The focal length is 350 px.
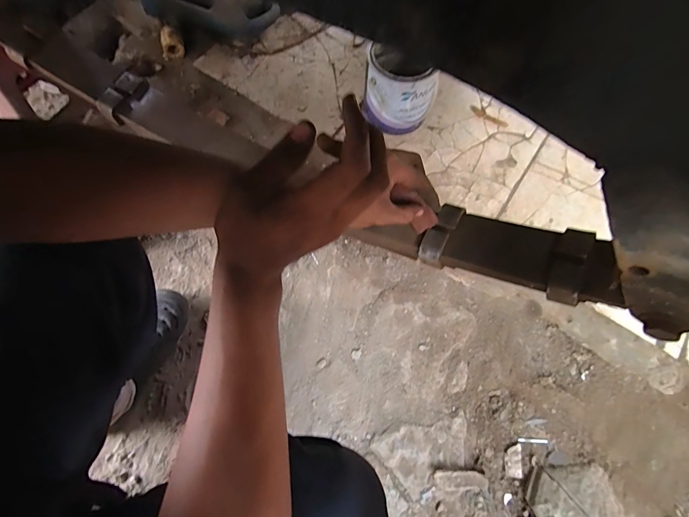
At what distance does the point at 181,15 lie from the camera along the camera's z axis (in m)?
0.80

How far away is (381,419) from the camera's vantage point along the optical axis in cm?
60.5

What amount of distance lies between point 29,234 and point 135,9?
893mm

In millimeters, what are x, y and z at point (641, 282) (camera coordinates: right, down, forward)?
(210, 17, 249)

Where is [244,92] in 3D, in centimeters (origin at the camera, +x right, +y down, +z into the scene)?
(-23.4, -38.6, 81.7)

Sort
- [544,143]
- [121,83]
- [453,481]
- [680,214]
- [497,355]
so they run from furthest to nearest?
[544,143] → [497,355] → [453,481] → [121,83] → [680,214]

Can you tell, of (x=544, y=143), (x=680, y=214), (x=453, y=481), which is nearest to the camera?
(x=680, y=214)

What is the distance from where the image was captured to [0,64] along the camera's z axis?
56.3cm

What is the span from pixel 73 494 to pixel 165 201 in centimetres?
35.9

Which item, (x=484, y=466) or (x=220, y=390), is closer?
(x=220, y=390)

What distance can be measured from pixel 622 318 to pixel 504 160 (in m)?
0.38

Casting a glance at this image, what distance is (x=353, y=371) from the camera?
63.1cm

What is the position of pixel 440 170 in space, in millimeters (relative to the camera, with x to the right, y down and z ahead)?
(208, -191, 758)

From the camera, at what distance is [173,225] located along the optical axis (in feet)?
0.97

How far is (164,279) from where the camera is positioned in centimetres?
68.1

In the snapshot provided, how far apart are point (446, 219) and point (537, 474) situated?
492mm

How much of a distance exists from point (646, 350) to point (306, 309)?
616 millimetres

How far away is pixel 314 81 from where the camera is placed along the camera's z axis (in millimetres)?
831

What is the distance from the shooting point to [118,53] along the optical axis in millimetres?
826

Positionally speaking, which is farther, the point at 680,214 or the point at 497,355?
the point at 497,355

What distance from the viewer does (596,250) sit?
326 mm

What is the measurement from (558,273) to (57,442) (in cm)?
52.0

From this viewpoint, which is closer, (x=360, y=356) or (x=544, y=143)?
(x=360, y=356)
